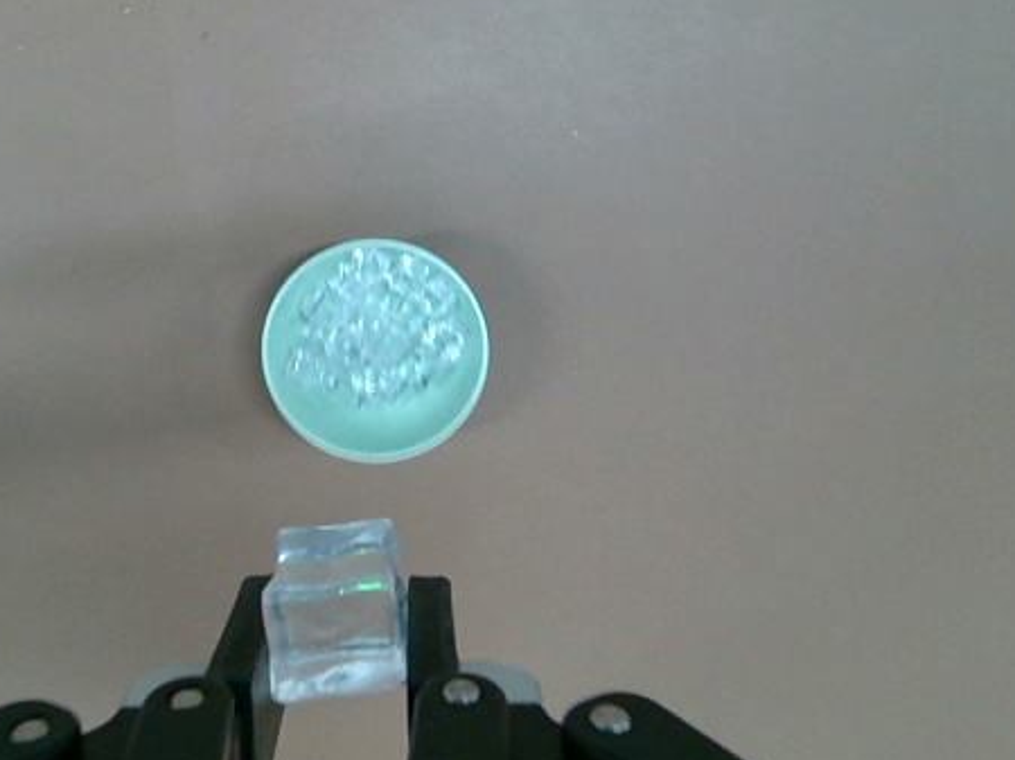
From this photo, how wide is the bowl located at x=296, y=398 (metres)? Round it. 0.13 m
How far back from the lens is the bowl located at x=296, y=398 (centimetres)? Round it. 54 cm
